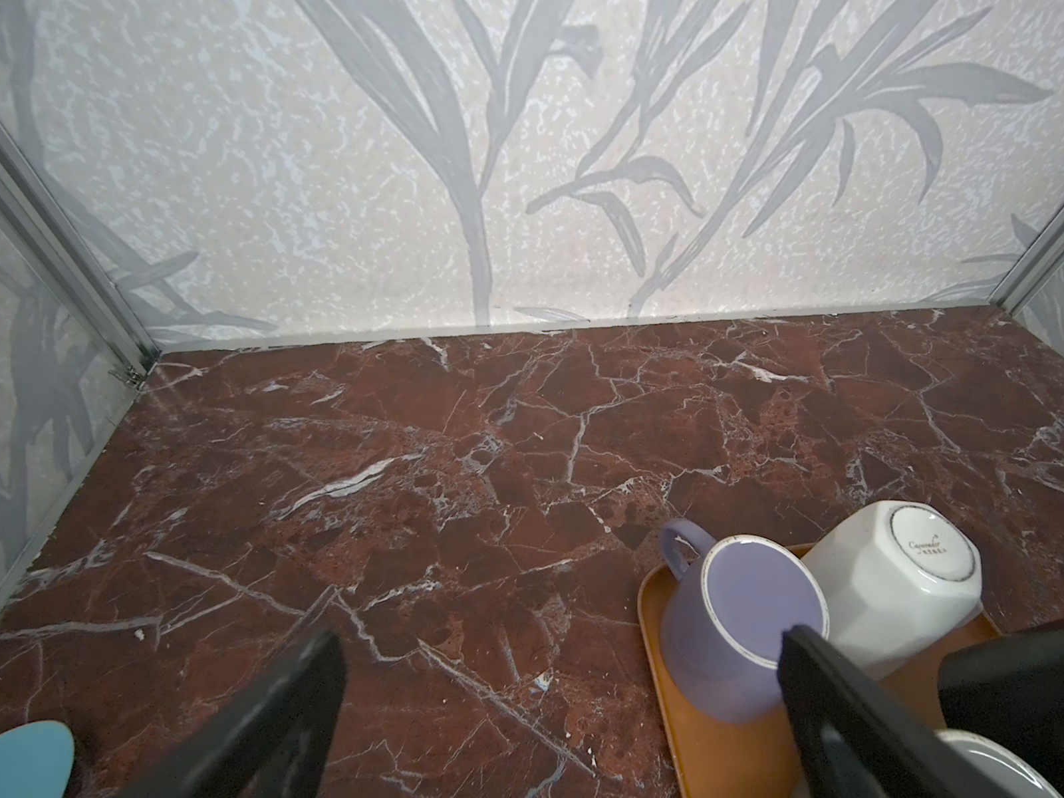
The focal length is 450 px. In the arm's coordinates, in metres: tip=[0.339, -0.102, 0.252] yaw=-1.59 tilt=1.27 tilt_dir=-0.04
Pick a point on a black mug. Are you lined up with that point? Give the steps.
Black mug: at (1059, 690)
Spot straight below the gripper: below the picture
Offset right in the picture ≈ 0.236 m
Offset up in the picture ≈ 0.026 m
Picture right, in the arm's axes = (cos(yaw), sin(yaw)) = (cos(-1.59), sin(-1.59)) = (-0.019, -1.000)
Picture up, in the arm's axes = (-sin(yaw), cos(yaw)) = (1.000, -0.019)
Move = offset right × picture right + offset up × picture up = 0.236 × (-0.019, -1.000) + 0.026 × (1.000, -0.019) = (0.022, -0.236) m
Target = tip + move = (0.339, -0.102) + (0.022, -0.236) = (0.361, -0.338) m
Length of the move = √(0.022² + (-0.236)²) = 0.237 m
Lined up (within 0.02 m)? 0.237 ≥ 0.02, so no
